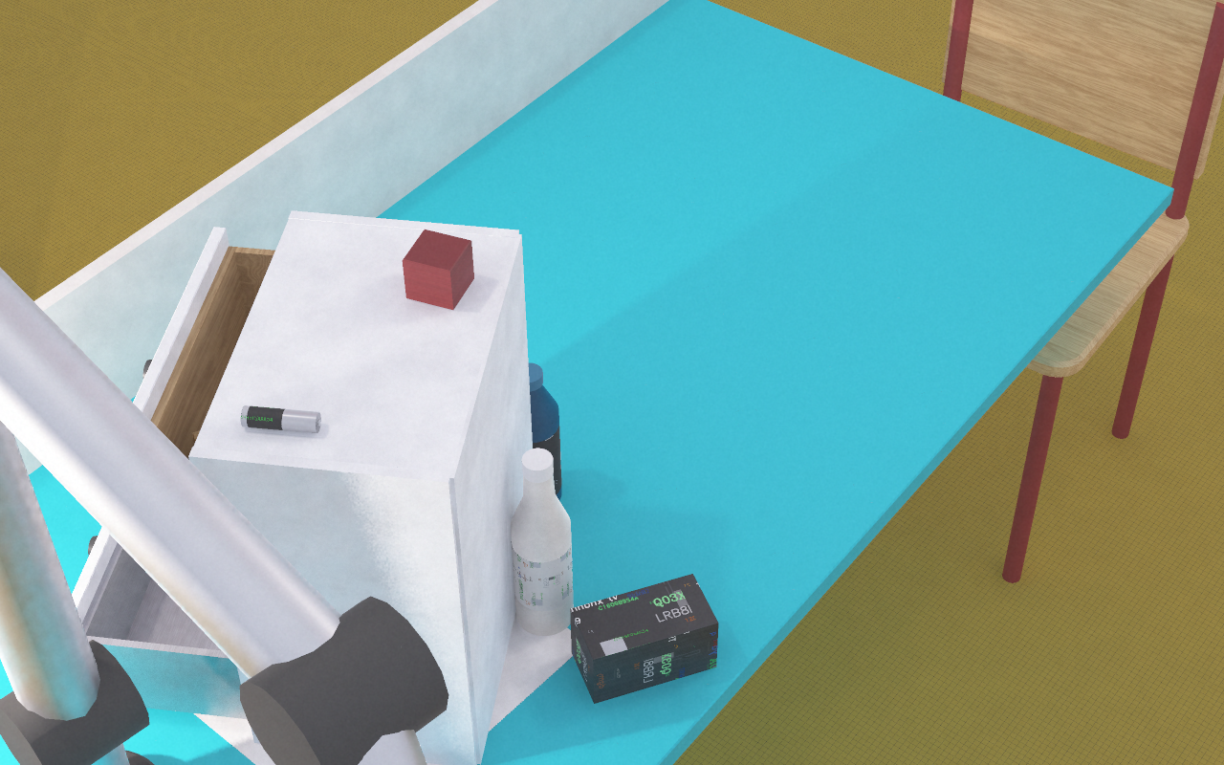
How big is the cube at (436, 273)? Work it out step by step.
Actual span ~ 6.4 cm
Opposite edges: (429, 303), (447, 234)
Span in the image = sqrt((447 - 429)**2 + (303 - 234)**2) = 71 px
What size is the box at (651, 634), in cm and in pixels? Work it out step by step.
Actual span ~ 14.6 cm
Opposite edges: (574, 658), (714, 616)
Span in the image = sqrt((714 - 574)**2 + (658 - 616)**2) = 146 px
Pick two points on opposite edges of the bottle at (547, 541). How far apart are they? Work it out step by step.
Actual span ~ 5.8 cm
Opposite edges: (512, 543), (571, 540)
Span in the image = sqrt((571 - 512)**2 + (543 - 540)**2) = 59 px
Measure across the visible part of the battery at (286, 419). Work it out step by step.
Actual span ~ 6.9 cm
Opposite edges: (241, 416), (321, 422)
Span in the image = sqrt((321 - 241)**2 + (422 - 416)**2) = 80 px
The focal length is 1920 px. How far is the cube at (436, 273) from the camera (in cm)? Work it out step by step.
Distance from the camera = focal length * actual span / span in the image = 1920 * 6.4 / 71 = 173.1 cm
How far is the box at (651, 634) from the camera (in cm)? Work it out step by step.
Distance from the camera = focal length * actual span / span in the image = 1920 * 14.6 / 146 = 192.0 cm
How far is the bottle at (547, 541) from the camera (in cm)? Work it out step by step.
Distance from the camera = focal length * actual span / span in the image = 1920 * 5.8 / 59 = 188.7 cm
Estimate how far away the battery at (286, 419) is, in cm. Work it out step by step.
Distance from the camera = focal length * actual span / span in the image = 1920 * 6.9 / 80 = 165.6 cm
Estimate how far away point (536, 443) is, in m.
2.028
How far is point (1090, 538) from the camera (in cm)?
299.0
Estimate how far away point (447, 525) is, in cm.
161.9
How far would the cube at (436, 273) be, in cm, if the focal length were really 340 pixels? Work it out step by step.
Distance from the camera = focal length * actual span / span in the image = 340 * 6.4 / 71 = 30.6 cm
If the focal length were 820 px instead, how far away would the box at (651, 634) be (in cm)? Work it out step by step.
Distance from the camera = focal length * actual span / span in the image = 820 * 14.6 / 146 = 82.0 cm
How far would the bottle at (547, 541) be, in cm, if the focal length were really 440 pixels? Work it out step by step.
Distance from the camera = focal length * actual span / span in the image = 440 * 5.8 / 59 = 43.3 cm
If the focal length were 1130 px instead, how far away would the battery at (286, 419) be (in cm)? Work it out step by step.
Distance from the camera = focal length * actual span / span in the image = 1130 * 6.9 / 80 = 97.5 cm
